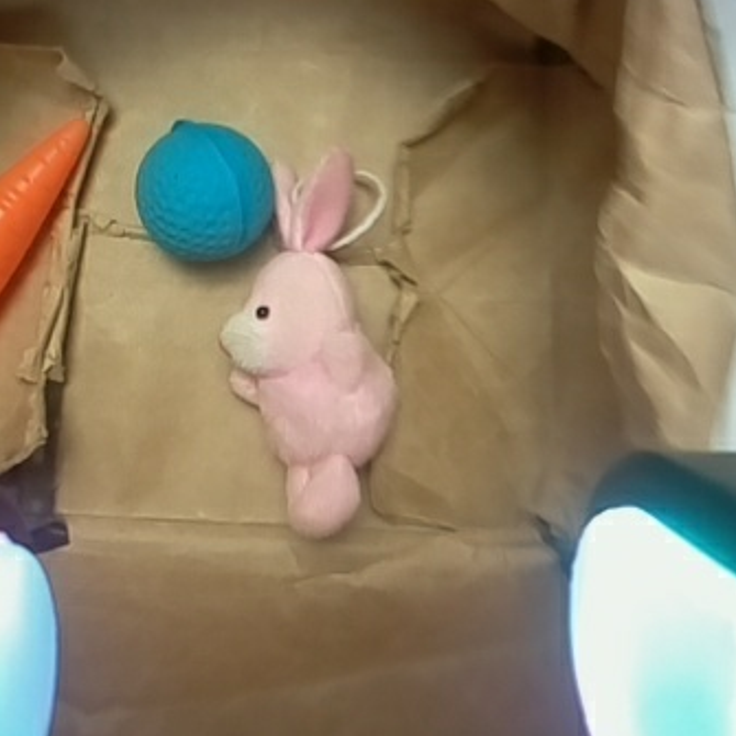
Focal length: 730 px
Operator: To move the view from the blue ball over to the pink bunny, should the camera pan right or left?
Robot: Right.
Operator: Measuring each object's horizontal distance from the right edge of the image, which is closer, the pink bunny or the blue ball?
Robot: The pink bunny.
